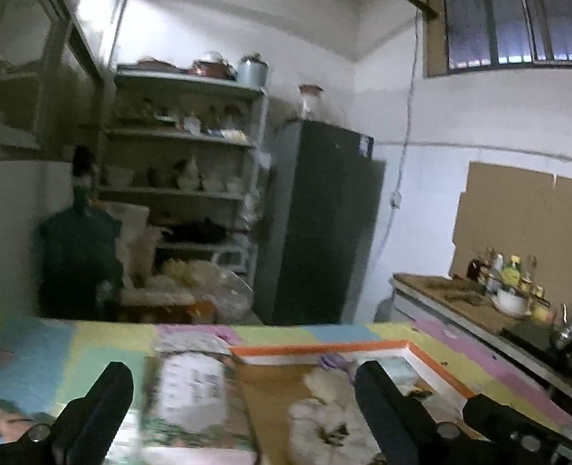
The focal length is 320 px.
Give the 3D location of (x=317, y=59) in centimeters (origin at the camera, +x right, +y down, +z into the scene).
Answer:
(30.1, -147.7, 245.6)

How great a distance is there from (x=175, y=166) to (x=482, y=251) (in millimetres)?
1935

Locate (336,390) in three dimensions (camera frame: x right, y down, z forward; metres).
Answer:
(0.055, 0.159, 0.299)

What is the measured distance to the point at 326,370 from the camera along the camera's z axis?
346 millimetres

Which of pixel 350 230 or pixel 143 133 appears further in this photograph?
pixel 350 230

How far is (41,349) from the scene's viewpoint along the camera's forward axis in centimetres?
31.0

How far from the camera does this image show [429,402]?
28.6 centimetres

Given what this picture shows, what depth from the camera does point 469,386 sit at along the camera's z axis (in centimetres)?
40.4

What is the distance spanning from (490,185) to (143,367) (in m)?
1.757

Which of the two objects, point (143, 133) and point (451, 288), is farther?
point (143, 133)

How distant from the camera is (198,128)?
6.825 ft

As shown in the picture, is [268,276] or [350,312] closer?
[268,276]

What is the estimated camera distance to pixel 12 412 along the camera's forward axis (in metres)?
0.187

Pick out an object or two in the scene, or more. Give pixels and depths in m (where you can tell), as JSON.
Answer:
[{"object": "orange-rimmed cardboard box", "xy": [318, 349]}, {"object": "kitchen counter", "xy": [486, 309], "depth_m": 1.055}, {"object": "wrapped packet", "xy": [192, 393], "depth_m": 0.235}, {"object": "green jug", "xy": [82, 252], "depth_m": 0.836}, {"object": "cluttered metal shelf", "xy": [187, 162], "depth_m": 2.017}, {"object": "dark fridge", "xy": [323, 220], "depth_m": 2.119}]

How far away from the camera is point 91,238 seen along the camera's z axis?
2.792 feet

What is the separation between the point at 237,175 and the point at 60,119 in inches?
49.20

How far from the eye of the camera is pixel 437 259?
1783 mm

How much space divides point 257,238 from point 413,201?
113.2cm
